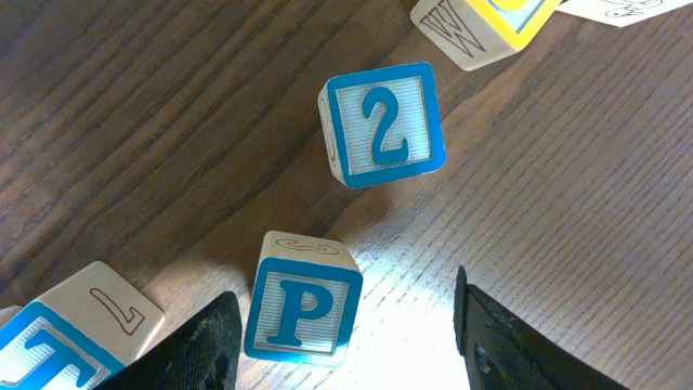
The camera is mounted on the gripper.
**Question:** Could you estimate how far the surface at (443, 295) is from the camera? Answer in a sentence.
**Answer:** The depth is 136mm.

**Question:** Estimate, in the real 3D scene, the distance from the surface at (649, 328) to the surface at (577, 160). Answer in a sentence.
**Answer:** My estimate is 86mm.

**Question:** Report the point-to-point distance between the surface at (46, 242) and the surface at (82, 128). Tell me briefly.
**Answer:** Approximately 38mm.

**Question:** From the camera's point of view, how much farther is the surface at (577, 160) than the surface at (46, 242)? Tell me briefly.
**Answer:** By about 27mm.

